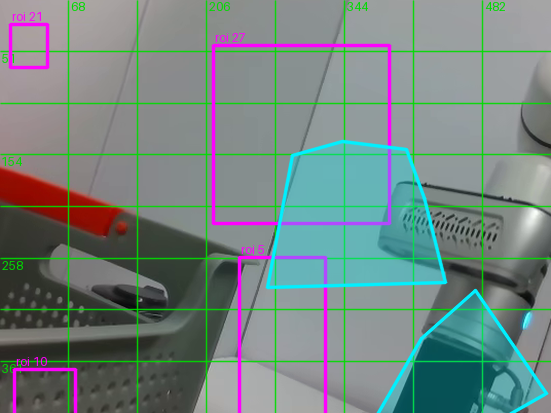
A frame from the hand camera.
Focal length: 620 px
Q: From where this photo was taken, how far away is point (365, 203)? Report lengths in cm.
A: 87.1
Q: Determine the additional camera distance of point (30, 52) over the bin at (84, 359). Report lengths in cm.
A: 23.9
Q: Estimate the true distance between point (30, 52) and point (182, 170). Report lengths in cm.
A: 23.4
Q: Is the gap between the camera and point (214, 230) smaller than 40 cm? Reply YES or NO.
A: NO
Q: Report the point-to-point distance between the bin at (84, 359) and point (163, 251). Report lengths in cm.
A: 16.5
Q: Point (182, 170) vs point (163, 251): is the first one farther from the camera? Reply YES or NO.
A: YES
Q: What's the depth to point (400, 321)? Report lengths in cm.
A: 83.9
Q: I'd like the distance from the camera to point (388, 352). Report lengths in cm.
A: 84.0
